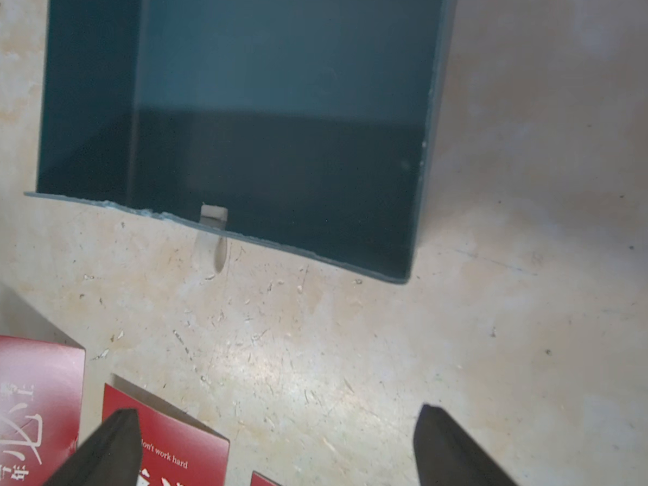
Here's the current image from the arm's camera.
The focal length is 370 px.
From the wrist camera view, how far is the drawer @ (274, 32) from the fingertips? Measure in inches. Tell me briefly.
Answer: The drawer @ (274, 32) is 6 in away.
